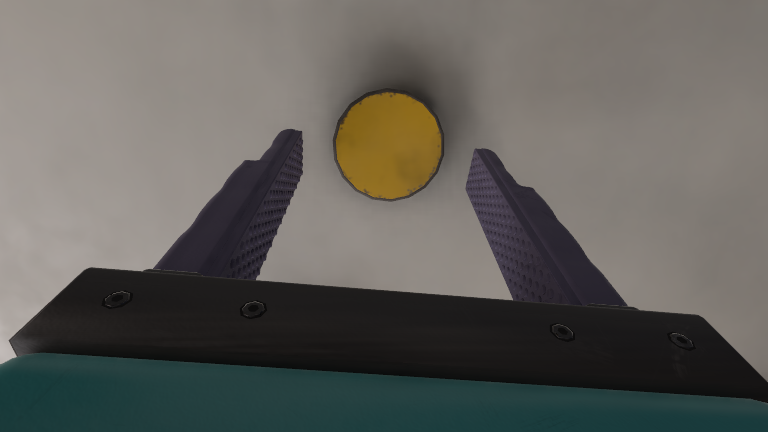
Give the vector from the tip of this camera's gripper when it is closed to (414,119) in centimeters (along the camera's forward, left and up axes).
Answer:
(1.1, -1.5, 2.4)

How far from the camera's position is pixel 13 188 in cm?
24.6

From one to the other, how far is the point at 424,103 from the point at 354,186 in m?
0.061

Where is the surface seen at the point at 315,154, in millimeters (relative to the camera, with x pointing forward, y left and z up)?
(246, 43, 39)

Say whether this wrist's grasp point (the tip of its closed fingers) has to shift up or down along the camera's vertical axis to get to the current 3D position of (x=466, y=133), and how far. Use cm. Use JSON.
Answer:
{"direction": "up", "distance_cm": 2.3}

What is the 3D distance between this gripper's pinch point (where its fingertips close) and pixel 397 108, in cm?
3.2

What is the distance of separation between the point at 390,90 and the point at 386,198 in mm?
60

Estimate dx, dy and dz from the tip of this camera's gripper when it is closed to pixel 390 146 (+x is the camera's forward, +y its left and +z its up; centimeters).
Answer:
(1.4, -0.2, 1.0)

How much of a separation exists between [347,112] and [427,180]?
0.194 feet

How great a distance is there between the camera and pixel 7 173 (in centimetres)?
24.4

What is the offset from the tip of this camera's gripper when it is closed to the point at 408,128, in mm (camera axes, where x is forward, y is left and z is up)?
(12, -12, 20)

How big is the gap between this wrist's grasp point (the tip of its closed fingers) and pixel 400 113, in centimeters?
3.0

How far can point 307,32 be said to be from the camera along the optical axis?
0.226m

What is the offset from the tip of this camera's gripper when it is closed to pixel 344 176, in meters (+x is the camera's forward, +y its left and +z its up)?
(0.019, 0.024, -0.006)

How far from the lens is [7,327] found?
0.274 m

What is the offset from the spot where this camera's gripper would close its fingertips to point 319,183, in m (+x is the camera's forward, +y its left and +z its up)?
(0.045, 0.043, -0.008)

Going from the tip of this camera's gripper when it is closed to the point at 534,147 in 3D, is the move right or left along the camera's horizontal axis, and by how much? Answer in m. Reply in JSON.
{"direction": "right", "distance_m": 0.094}

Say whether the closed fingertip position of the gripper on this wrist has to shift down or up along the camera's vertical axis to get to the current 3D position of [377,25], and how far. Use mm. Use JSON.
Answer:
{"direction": "up", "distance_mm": 81}

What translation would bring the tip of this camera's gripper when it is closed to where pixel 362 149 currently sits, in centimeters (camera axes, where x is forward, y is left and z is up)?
(1.4, 1.4, 0.8)

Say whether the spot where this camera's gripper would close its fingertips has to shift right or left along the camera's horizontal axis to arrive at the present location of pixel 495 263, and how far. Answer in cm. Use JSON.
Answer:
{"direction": "right", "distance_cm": 7.6}
